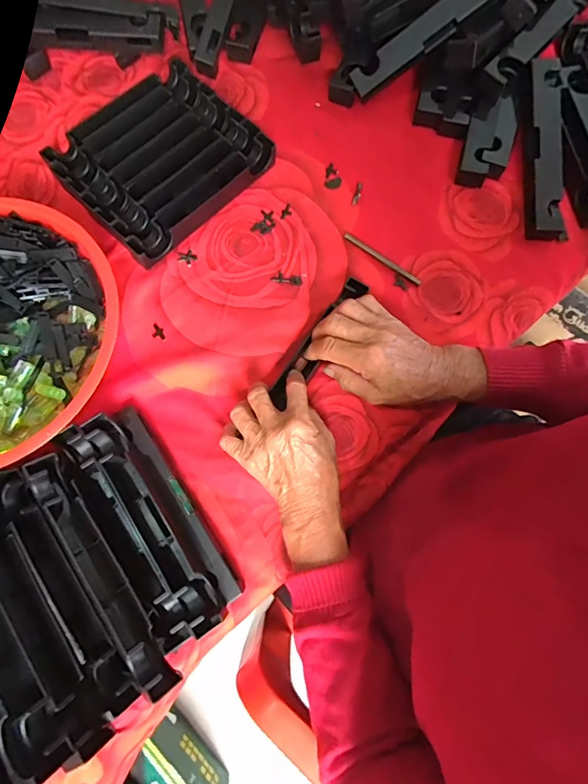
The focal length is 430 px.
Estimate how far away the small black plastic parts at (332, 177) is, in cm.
48.7
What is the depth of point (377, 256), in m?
0.46
